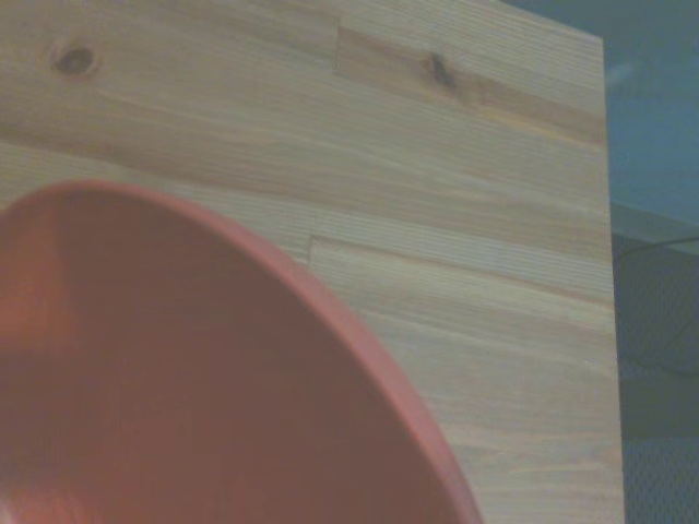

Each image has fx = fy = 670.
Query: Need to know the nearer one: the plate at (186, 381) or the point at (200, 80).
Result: plate at (186, 381)
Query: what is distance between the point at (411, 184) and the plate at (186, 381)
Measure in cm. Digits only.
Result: 18.8
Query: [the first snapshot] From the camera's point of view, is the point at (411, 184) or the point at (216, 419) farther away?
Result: point at (411, 184)
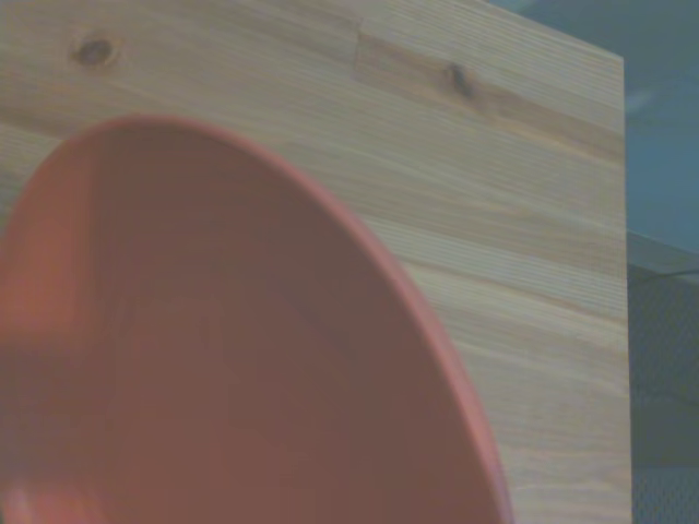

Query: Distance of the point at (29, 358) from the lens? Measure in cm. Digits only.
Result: 21.9
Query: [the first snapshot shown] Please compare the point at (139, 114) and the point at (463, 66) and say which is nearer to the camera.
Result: point at (139, 114)
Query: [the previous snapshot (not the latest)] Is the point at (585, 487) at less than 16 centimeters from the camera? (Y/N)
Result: N.
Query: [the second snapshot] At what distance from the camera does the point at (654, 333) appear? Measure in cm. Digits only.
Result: 136.1
